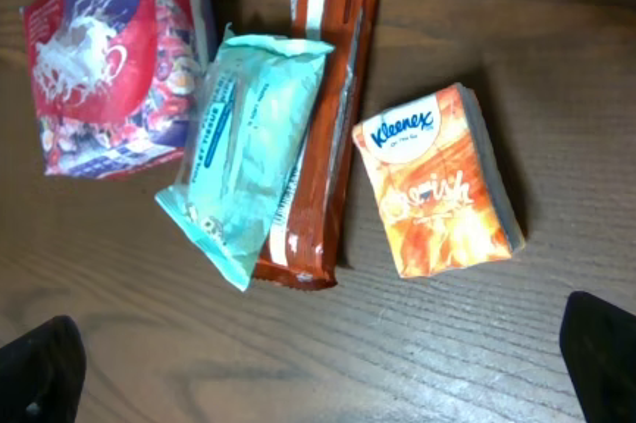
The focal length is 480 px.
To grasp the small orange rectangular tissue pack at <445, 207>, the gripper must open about 5 cm.
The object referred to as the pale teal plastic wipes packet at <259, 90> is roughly 12 cm long.
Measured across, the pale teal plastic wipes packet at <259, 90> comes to 5 cm.
